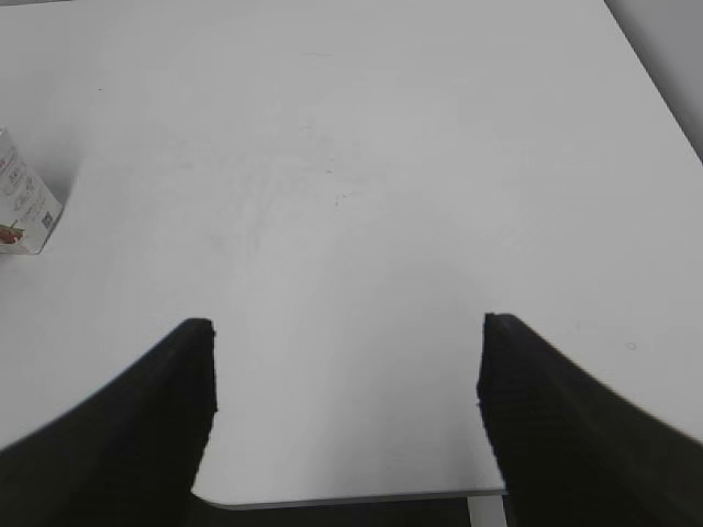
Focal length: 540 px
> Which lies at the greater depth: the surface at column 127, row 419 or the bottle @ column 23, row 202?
the bottle @ column 23, row 202
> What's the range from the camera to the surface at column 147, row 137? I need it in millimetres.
511 mm
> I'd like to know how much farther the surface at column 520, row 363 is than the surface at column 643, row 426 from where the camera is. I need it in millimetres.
21 mm
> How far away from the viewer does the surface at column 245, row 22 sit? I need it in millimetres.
621 mm
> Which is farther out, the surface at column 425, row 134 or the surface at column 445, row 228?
the surface at column 425, row 134
